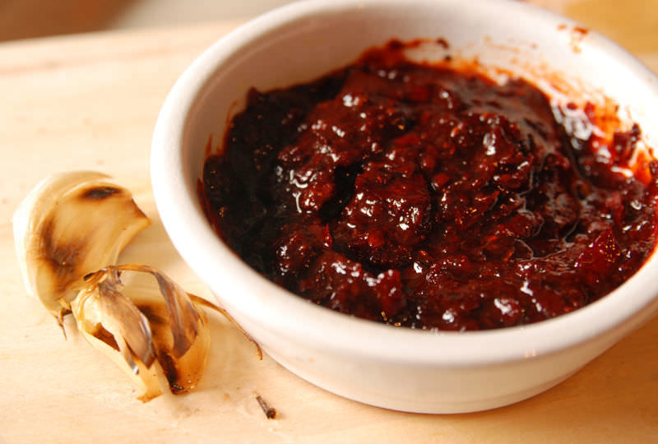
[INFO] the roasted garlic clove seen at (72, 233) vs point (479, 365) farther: the roasted garlic clove seen at (72, 233)
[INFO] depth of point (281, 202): 6.4 inches
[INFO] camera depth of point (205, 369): 6.1 inches
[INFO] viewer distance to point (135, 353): 5.8 inches
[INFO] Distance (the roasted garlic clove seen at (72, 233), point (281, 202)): 1.4 inches
